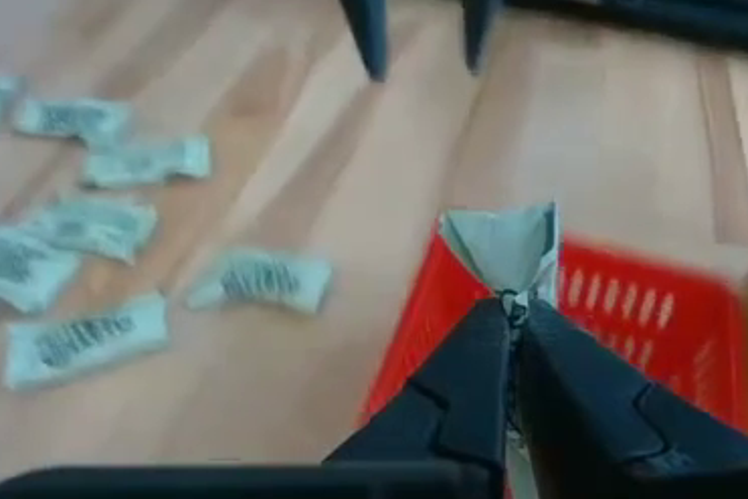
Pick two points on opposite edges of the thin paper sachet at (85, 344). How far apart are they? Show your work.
Actual span ~ 2.1 cm
Edges: (79, 317), (91, 371)
Span in pixels = sqrt((91 - 79)**2 + (371 - 317)**2) = 55 px
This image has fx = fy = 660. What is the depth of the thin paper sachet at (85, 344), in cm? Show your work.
Distance from the camera = focal length * actual span / span in pixels = 660 * 2.1 / 55 = 25.2 cm
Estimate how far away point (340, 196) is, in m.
0.331
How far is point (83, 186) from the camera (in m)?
0.314
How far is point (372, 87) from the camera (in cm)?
40.0
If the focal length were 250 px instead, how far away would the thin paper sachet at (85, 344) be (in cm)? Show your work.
Distance from the camera = focal length * actual span / span in pixels = 250 * 2.1 / 55 = 9.5 cm
